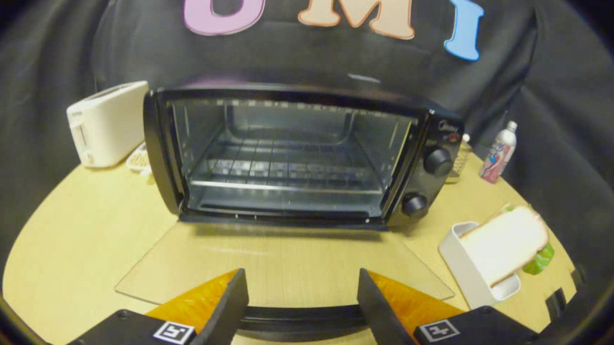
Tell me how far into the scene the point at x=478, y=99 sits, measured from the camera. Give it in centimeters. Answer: Approximately 67.5 centimeters.
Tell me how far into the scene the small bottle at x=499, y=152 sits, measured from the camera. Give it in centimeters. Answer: Approximately 44.9 centimeters.
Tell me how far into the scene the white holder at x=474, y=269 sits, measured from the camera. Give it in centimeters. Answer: Approximately 20.7 centimeters.
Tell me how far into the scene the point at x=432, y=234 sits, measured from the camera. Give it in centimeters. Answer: Approximately 31.3 centimeters.
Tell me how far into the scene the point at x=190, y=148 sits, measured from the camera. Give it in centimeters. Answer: Approximately 25.5 centimeters.
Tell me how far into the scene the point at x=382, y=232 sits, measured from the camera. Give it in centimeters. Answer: Approximately 31.3 centimeters.
